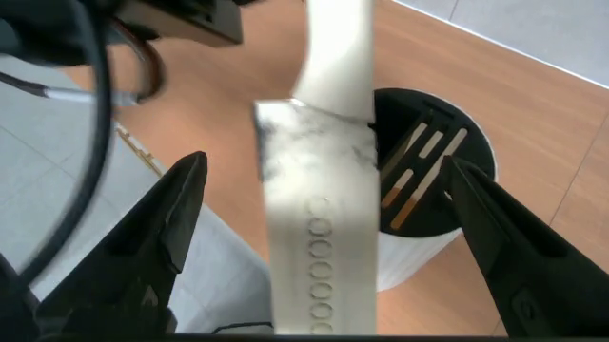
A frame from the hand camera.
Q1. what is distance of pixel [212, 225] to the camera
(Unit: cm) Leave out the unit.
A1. 126.6

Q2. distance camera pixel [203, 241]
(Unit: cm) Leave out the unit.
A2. 124.7

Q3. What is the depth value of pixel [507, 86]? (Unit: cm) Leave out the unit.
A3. 53.3

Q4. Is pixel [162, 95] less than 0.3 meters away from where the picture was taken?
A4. No.

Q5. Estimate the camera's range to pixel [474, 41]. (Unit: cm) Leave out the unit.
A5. 60.1

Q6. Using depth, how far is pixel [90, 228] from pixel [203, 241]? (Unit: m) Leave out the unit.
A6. 0.462

